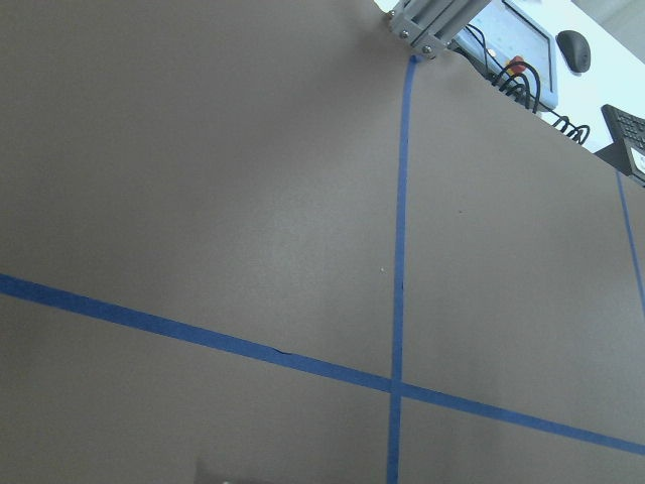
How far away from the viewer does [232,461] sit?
27.2 cm

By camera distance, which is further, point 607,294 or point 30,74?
point 607,294

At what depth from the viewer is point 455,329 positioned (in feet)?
1.33

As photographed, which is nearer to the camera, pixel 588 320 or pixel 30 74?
pixel 30 74

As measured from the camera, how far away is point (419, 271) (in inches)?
16.03

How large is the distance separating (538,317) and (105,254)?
0.40 m

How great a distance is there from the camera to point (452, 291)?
419 millimetres

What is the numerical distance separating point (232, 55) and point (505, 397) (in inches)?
14.59

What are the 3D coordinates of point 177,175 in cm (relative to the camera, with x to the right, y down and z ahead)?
(-9.9, -4.6, 31.9)

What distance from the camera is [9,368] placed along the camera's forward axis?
233 mm

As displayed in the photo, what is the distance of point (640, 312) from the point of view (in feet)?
1.91

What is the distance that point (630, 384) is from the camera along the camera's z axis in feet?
1.69

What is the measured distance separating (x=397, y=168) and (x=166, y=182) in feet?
0.72

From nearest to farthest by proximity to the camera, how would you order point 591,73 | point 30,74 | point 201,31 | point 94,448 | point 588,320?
point 94,448
point 30,74
point 201,31
point 588,320
point 591,73

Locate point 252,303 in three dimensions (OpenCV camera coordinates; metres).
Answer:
(-0.047, 0.040, 0.315)

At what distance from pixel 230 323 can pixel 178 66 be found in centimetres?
19.8

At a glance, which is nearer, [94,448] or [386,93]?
[94,448]

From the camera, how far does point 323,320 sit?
33.9 centimetres

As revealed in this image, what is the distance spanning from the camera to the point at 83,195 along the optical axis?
282 millimetres

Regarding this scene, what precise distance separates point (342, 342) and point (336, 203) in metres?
0.11

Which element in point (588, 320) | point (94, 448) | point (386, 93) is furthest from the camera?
point (588, 320)

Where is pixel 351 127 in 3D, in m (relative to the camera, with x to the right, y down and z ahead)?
(0.026, -0.106, 0.426)

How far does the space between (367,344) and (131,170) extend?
0.20 metres
